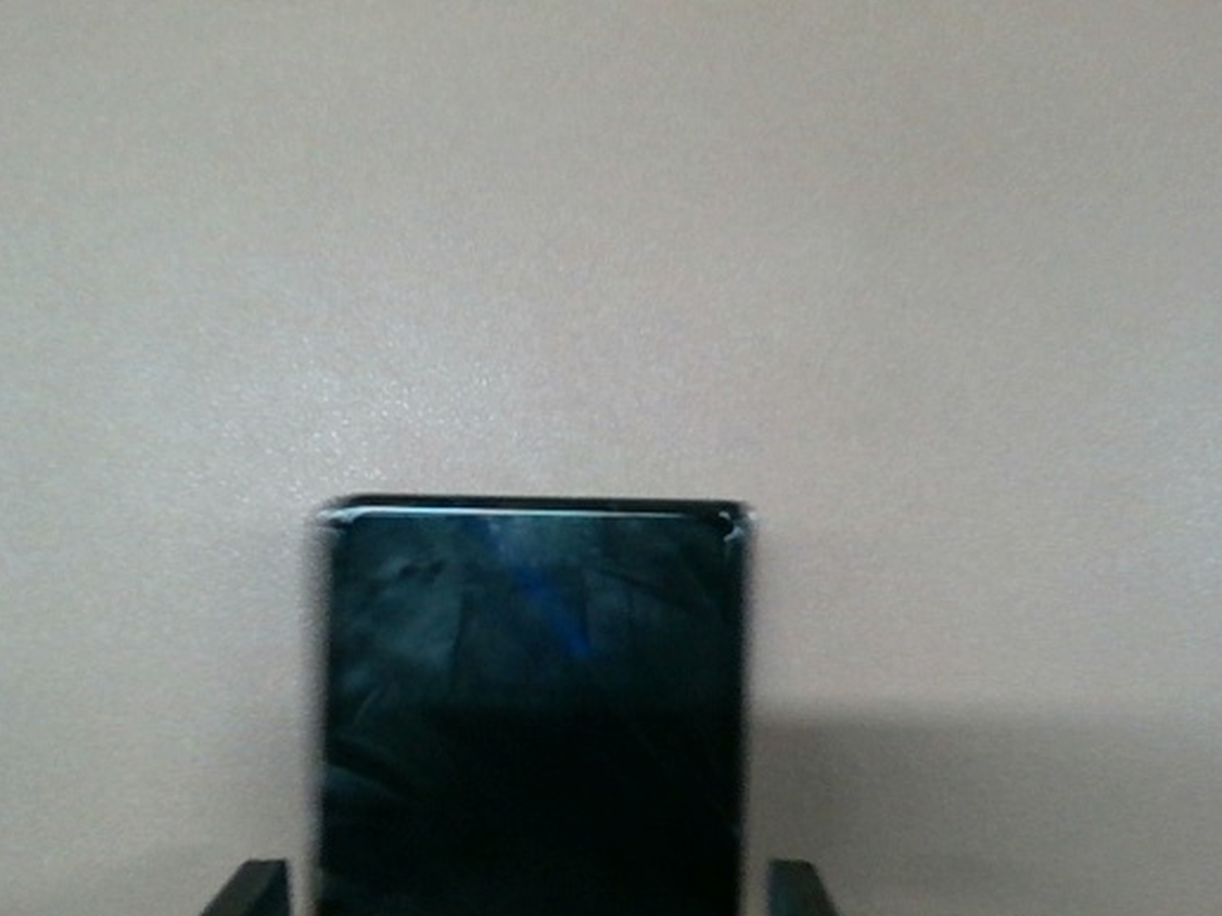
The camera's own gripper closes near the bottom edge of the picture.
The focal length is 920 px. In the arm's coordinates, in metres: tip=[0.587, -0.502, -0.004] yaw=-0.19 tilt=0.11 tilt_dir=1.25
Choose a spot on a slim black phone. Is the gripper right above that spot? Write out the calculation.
Slim black phone: pixel (525, 796)
Spot straight below the gripper: (528, 891)
Error right in the picture ≈ 0.002 m
Error up in the picture ≈ 0.024 m
Picture right, in the arm's axes = (cos(yaw), sin(yaw)) = (cos(-0.19), sin(-0.19)) = (0.982, -0.189)
Picture up, in the arm's axes = (-sin(yaw), cos(yaw)) = (0.189, 0.982)
Move = error right · picture right + error up · picture up = 0.002 · (0.982, -0.189) + 0.024 · (0.189, 0.982) = (0.007, 0.023) m
New position = tip + move = (0.587, -0.502) + (0.007, 0.023) = (0.594, -0.479) m
Length of the move = √(0.007² + 0.023²) = 0.024 m
Lined up (within 0.02 m)? 0.024 ≥ 0.02, so no
